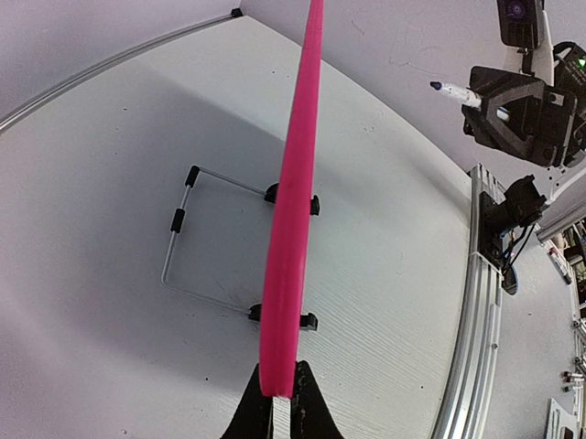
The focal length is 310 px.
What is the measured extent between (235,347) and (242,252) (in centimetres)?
10.9

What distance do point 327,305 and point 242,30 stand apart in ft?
2.022

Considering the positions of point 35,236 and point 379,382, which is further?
point 379,382

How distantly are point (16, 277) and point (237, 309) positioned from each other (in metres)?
0.242

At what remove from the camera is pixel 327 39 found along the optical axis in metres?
0.682

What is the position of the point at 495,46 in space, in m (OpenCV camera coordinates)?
(0.453, -0.361, 0.497)

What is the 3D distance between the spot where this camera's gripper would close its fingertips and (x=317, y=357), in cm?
25.3

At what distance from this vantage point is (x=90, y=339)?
240mm

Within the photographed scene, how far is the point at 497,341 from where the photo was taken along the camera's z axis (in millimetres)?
423

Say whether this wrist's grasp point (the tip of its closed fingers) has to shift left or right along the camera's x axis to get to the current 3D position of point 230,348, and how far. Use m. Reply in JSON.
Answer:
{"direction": "left", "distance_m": 0.056}

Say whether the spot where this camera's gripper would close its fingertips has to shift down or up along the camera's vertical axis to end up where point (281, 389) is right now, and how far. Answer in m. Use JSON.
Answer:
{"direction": "up", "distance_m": 0.016}

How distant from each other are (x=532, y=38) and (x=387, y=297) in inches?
13.77

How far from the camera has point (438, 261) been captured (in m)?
0.478

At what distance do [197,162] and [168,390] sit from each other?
0.904 ft

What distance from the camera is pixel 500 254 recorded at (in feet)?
1.778

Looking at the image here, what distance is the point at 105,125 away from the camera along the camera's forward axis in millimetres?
366

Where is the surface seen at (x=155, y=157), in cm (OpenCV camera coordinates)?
(-16.7, -7.2, 37.1)

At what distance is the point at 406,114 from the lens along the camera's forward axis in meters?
0.714

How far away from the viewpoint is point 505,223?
540 mm

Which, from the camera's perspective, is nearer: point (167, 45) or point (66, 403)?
point (66, 403)

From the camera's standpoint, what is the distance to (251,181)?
1.348ft

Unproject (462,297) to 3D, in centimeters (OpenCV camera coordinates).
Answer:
(30.3, 14.3, 46.1)

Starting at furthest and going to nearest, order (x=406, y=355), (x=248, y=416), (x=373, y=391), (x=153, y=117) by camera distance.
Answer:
1. (x=153, y=117)
2. (x=406, y=355)
3. (x=373, y=391)
4. (x=248, y=416)

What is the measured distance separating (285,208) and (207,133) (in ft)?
1.321

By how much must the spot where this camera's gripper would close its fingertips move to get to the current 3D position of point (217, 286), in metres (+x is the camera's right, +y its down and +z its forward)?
(-0.073, 0.026, 0.228)

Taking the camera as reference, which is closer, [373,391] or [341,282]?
[373,391]

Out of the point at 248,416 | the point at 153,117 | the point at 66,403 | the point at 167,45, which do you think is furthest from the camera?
the point at 167,45
